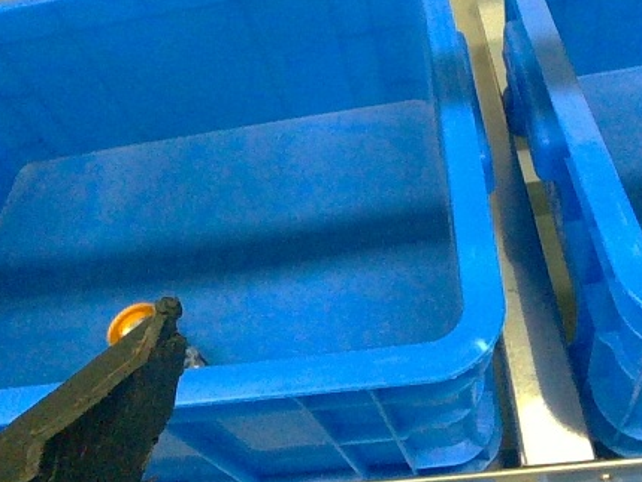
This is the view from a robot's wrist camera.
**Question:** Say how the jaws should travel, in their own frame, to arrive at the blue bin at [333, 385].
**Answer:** left 2.3 cm / down 9.0 cm / forward 7.2 cm

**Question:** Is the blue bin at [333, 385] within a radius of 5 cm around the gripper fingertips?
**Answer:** no

